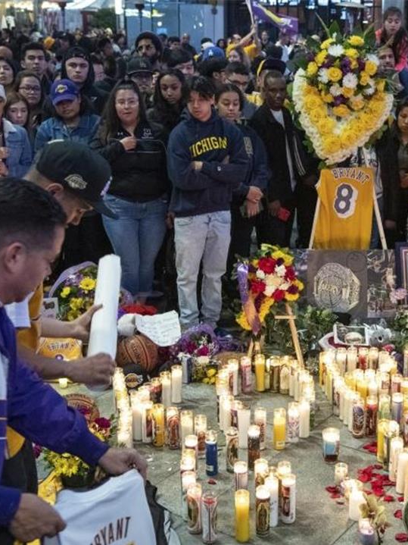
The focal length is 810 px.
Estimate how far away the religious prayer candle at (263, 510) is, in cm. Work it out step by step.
Opposite edges: (262, 484), (262, 536)
Real size ≈ 23.8 cm
Size in the image = 536 − 484 = 52 px
Distance from the camera = focal length × real size ÷ size in the image = 810 × 23.8 ÷ 52 = 370.7 cm
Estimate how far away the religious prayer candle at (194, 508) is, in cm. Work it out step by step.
Opposite edges: (194, 482), (193, 534)
Real size ≈ 23.8 cm
Size in the image = √((194 − 193)² + (534 − 482)²) = 52 px
Distance from the camera = focal length × real size ÷ size in the image = 810 × 23.8 ÷ 52 = 370.7 cm
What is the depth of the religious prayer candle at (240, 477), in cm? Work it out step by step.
Opposite edges: (240, 460), (242, 489)
Real size ≈ 14.1 cm
Size in the image = √((242 − 240)² + (489 − 460)²) = 29 px
Distance from the camera = focal length × real size ÷ size in the image = 810 × 14.1 ÷ 29 = 393.8 cm
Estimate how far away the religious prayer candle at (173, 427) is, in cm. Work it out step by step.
Opposite edges: (172, 405), (173, 449)
Real size ≈ 24.5 cm
Size in the image = √((173 − 172)² + (449 − 405)²) = 44 px
Distance from the camera = focal length × real size ÷ size in the image = 810 × 24.5 ÷ 44 = 451.0 cm
